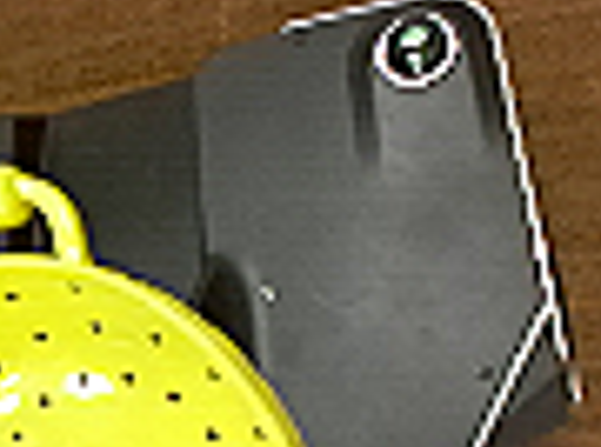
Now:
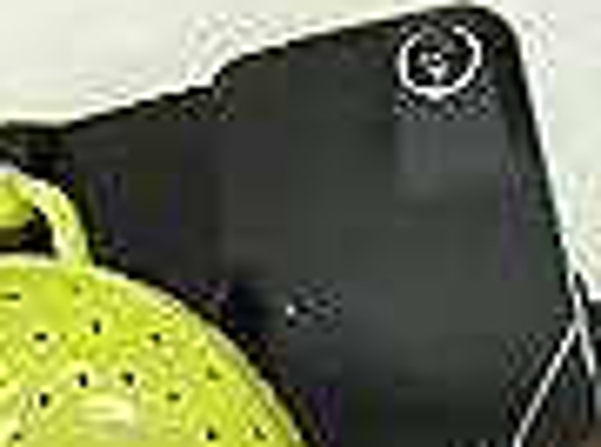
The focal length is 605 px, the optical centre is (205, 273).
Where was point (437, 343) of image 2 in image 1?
[413, 328]
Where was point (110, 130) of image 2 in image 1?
[95, 121]
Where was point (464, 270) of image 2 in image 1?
[440, 256]
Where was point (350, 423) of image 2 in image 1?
[328, 408]
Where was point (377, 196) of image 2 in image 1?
[356, 185]
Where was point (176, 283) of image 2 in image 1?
[160, 272]
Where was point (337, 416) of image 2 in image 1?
[315, 401]
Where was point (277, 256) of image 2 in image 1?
[258, 244]
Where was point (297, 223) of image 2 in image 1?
[277, 211]
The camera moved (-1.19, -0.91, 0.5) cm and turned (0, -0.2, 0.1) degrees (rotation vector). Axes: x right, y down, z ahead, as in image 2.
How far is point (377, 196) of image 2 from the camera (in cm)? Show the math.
Same point in image 1: (356, 185)
Lens distortion: small
With the camera's turn undone = (356, 185) rotated by (0, 0.2, -0.1) degrees = (358, 185)
Parallax in x = 358 - 377 = -19 px
Pixels from centre = 358 - 205 = 153 px
Depth = (focal length * move right - pixels from centre * move ahead) / parallax = (605 * (-1.19) - 153 * 0.5) / (-19) = (-719.95 - 76.5) / (-19) = -796.45 / (-19) = 41.9 cm
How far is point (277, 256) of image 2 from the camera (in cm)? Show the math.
Same point in image 1: (258, 244)
Lens distortion: small
With the camera's turn undone = (258, 244) rotated by (0, 0.2, -0.1) degrees = (260, 244)
Parallax in x = 260 - 277 = -17 px
Pixels from centre = 260 - 205 = 55 px
Depth = (focal length * move right - pixels from centre * move ahead) / parallax = (605 * (-1.19) - 55 * 0.5) / (-17) = (-719.95 - 27.5) / (-17) = -747.45 / (-17) = 44.0 cm
